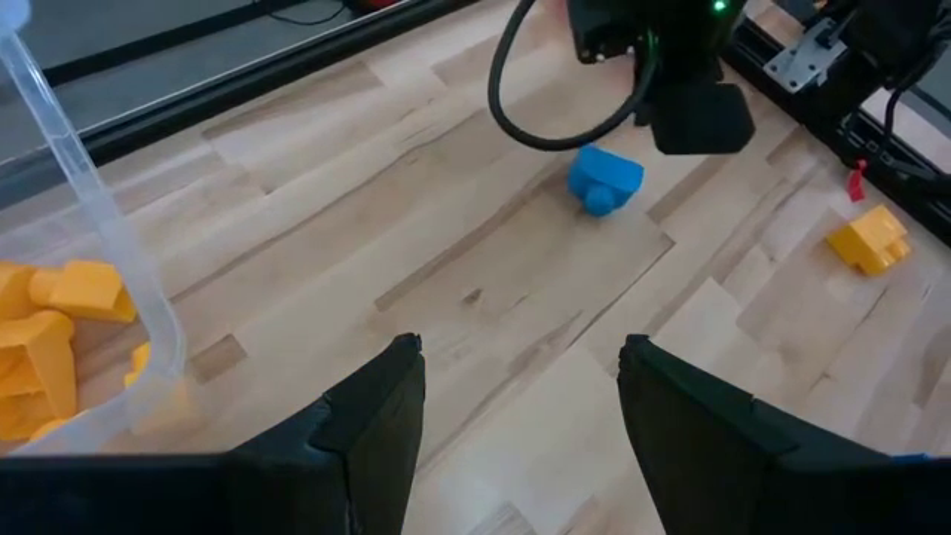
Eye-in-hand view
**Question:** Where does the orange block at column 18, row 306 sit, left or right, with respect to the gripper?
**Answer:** Looks like left.

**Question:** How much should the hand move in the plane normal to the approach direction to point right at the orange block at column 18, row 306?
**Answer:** The gripper should go 307 millimeters to the left and 70 millimeters down.

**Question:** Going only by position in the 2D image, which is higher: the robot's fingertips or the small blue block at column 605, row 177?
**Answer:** In the 2D image, the small blue block at column 605, row 177 appears higher than the robot's fingertips.

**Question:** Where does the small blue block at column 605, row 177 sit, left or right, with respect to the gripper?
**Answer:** Looks like right.

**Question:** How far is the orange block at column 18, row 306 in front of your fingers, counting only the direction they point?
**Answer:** 183 millimeters more.

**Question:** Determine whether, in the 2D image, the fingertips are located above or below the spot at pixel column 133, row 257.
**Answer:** In the 2D image, the fingertips are below the spot at pixel column 133, row 257.

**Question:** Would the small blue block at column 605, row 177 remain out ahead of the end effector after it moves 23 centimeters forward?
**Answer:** Yep

